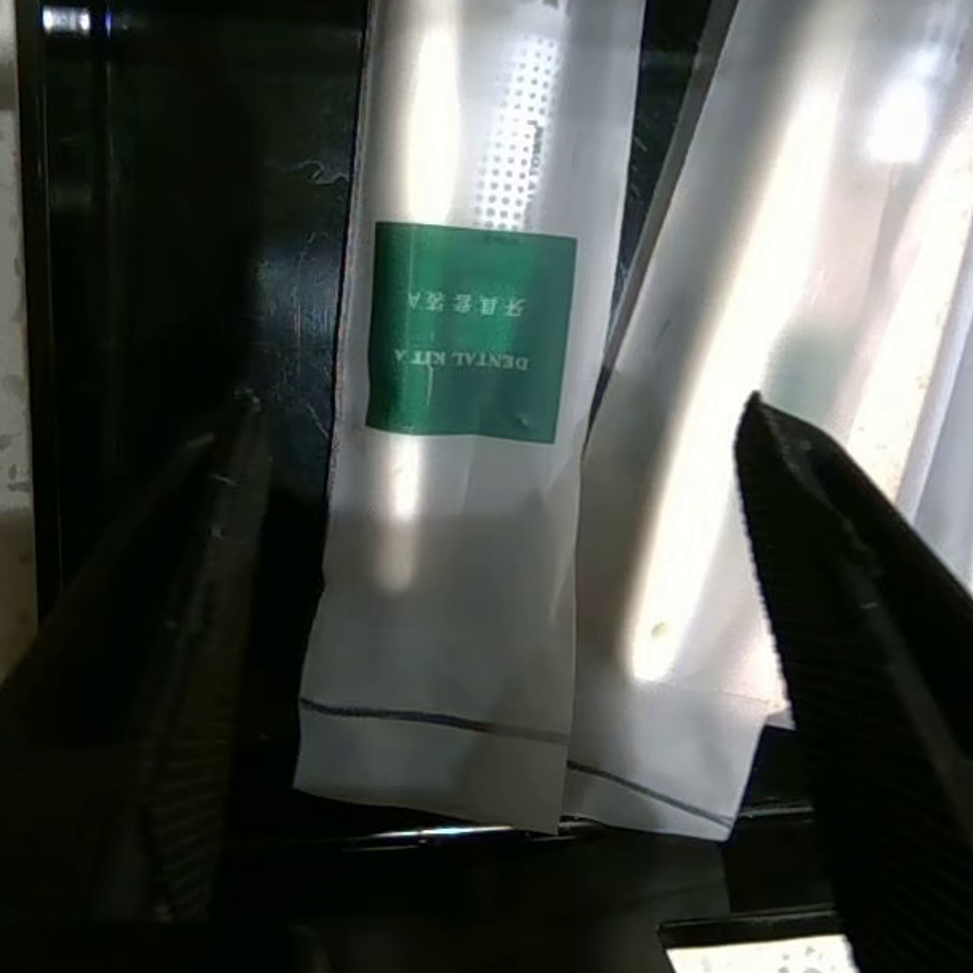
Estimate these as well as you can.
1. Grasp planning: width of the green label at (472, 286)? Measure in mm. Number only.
27
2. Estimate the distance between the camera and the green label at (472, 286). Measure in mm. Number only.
141
